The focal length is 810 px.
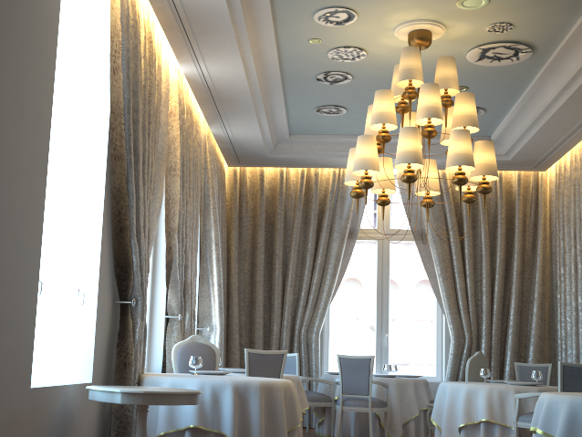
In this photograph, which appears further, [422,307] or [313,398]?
[422,307]

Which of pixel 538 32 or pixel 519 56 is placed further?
pixel 519 56

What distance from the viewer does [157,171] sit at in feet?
26.5

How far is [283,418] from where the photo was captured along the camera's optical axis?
6741 mm

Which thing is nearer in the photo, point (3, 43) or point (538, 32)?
point (3, 43)

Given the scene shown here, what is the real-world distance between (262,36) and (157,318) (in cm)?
337

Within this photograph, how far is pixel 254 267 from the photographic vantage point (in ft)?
41.8

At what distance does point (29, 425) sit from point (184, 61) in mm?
4653

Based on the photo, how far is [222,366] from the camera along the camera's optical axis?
11331mm

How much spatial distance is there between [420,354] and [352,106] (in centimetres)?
996

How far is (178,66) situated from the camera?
9.16m

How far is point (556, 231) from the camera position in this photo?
491 inches

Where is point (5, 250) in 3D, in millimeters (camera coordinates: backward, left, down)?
(-4472, 1613, 180)

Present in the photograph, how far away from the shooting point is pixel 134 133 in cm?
687

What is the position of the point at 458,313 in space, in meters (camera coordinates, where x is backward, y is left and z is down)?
(-12.46, -2.52, 1.44)

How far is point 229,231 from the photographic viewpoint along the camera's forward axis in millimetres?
12883

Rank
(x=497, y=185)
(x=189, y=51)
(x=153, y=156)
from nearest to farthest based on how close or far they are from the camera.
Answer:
(x=153, y=156), (x=189, y=51), (x=497, y=185)

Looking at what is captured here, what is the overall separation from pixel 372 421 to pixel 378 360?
2.24 meters

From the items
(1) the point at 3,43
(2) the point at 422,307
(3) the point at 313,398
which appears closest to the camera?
(1) the point at 3,43

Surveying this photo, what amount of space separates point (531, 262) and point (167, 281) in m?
6.33

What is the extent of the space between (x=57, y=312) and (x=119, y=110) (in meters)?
1.71

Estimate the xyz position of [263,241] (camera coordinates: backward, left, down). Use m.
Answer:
(-12.82, 0.44, 0.36)

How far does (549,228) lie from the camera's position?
12917 mm
